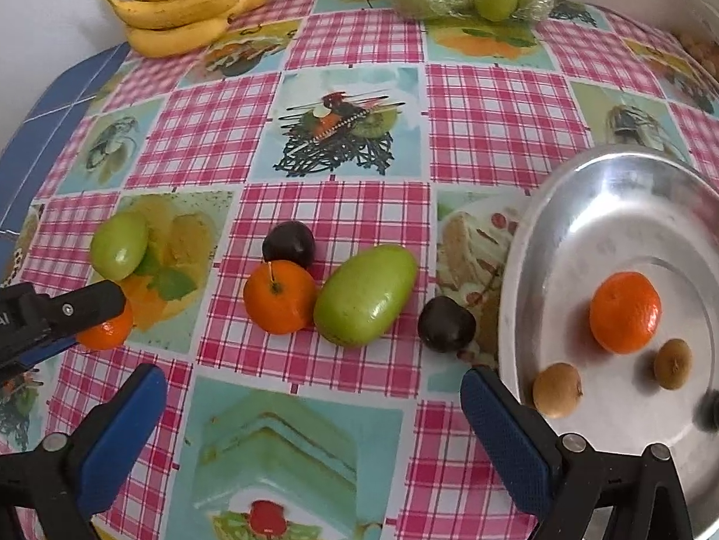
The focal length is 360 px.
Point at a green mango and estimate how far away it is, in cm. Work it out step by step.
Position in the image: (364, 296)
Edges: (330, 341), (400, 246)
Apparent size = sqrt((400 - 330)^2 + (341 - 246)^2) = 118 px
Physical size ≈ 5.3 cm
Depth = focal length * physical size / apparent size = 360 * 5.3 / 118 = 16.2 cm
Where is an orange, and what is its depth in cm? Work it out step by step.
Position in the image: (280, 293)
Edges: (279, 260), (279, 334)
Apparent size = 334 - 260 = 74 px
Physical size ≈ 3.5 cm
Depth = focal length * physical size / apparent size = 360 * 3.5 / 74 = 17.0 cm
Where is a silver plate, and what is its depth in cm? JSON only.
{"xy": [617, 209], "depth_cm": 15.7}
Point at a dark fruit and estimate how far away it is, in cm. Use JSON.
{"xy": [445, 324], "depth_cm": 14.8}
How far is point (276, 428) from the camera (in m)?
0.164
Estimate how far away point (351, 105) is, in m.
0.247
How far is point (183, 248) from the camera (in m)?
0.228
